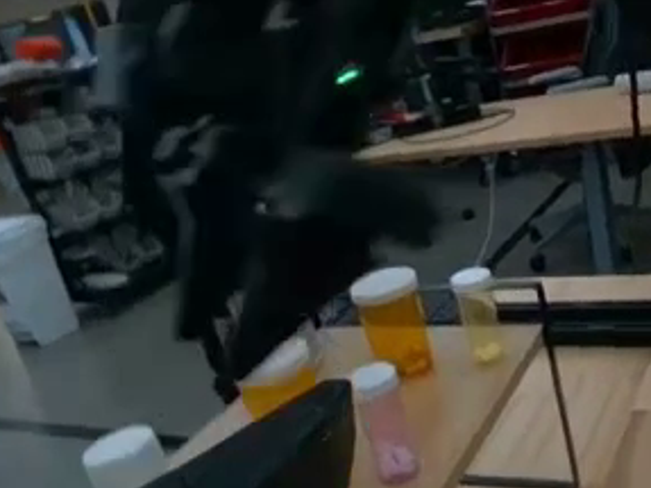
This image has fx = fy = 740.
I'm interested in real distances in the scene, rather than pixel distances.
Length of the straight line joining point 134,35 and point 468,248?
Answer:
3291 mm
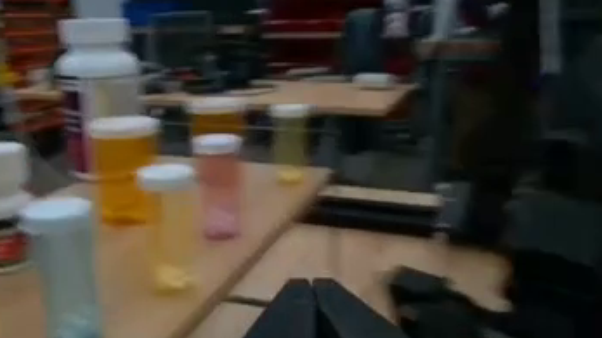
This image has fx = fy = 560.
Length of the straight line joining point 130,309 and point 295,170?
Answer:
230 mm
